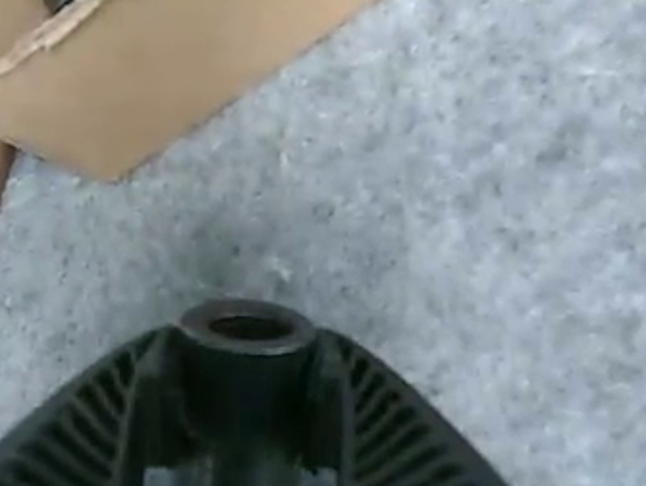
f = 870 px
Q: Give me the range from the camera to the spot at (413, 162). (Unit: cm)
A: Relative to the camera, the spot at (413, 162) sits at a depth of 16.2 centimeters.
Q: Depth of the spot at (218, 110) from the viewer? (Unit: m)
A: The spot at (218, 110) is at a depth of 0.187 meters.
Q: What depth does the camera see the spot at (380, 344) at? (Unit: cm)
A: The distance between the lens and the spot at (380, 344) is 15.5 centimeters.
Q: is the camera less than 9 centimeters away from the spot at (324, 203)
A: no
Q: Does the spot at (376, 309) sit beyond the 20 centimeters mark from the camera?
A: no
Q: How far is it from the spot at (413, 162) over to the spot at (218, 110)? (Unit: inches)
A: As the crow flies, the spot at (413, 162) to the spot at (218, 110) is 1.9 inches.
